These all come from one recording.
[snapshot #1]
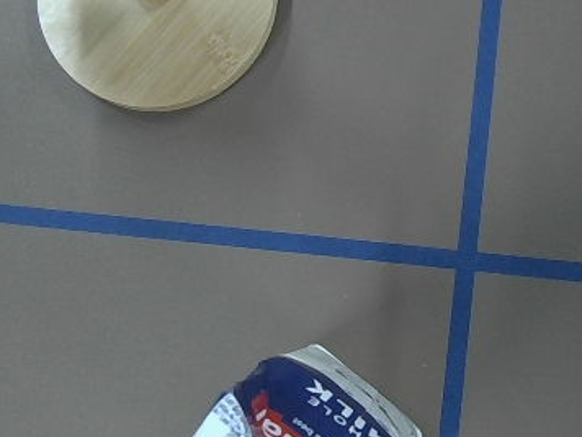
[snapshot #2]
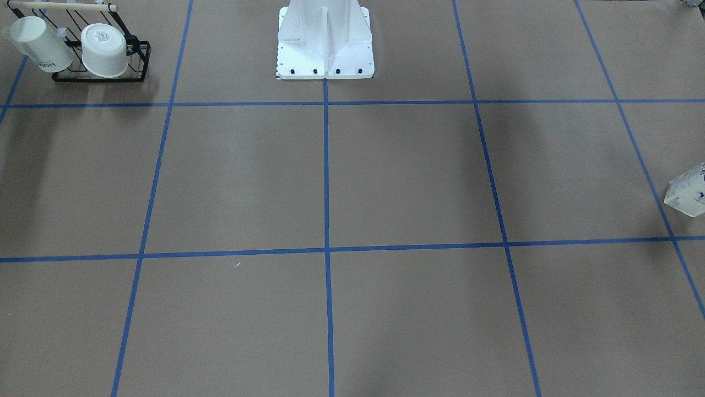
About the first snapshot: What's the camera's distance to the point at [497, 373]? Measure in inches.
14.6 inches
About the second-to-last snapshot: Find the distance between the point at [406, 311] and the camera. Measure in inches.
15.1 inches
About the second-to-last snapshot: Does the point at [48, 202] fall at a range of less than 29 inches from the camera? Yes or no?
Yes
